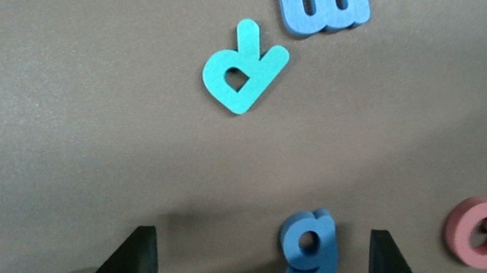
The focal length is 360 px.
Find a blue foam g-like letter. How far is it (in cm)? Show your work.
Position in the image: (313, 265)
Opposite edges: (284, 254), (336, 245)
Size in the image = √((336 - 284)² + (254 - 245)²) = 53 px
True size ≈ 2.3 cm
Distance from the camera = focal length × true size / size in the image = 360 × 2.3 / 53 = 15.6 cm
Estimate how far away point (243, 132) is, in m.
0.157
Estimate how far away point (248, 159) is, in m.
0.158
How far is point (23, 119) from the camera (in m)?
0.144
